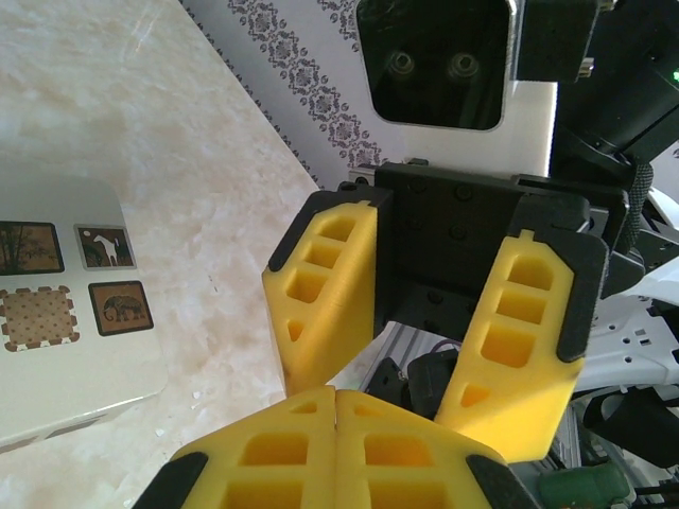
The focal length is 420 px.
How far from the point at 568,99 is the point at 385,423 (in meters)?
0.17

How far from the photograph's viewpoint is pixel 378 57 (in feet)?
0.41

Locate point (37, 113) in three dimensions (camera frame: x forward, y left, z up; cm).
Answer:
(41.7, 29.8, 14.6)

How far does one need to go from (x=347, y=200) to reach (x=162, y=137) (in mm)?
460

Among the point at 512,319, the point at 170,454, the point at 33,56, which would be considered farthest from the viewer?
the point at 33,56

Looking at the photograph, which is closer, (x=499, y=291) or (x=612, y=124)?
(x=499, y=291)

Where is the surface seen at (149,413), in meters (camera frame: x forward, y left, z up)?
(0.355, 0.157, -0.133)

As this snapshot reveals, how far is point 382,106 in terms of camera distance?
0.456ft

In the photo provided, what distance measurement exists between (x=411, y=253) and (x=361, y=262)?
0.04 meters

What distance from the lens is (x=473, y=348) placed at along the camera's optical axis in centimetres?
10.0

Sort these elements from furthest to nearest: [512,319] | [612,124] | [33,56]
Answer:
[33,56] → [612,124] → [512,319]

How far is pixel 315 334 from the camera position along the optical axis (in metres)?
0.11

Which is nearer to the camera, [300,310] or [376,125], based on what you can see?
[300,310]

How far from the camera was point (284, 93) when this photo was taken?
30.17 inches

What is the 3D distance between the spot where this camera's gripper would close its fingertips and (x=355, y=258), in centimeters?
5.0

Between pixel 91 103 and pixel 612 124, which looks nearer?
pixel 612 124

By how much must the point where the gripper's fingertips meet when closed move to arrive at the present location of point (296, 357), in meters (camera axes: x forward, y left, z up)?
(0.016, 0.010, 0.008)

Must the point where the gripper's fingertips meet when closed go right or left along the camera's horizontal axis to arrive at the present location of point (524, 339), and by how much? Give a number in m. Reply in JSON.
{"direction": "right", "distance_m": 0.046}

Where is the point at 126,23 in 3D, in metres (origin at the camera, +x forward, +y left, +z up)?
(0.583, 0.291, 0.331)

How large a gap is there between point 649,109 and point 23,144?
0.48 metres

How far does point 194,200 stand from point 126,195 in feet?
0.27

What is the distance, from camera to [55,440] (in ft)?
0.98

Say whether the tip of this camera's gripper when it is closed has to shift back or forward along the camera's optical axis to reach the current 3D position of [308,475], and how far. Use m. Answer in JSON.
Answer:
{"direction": "back", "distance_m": 0.035}

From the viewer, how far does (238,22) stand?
2.465ft

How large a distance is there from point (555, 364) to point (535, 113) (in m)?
0.08

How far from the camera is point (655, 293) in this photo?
0.28m

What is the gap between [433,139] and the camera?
15.0 cm
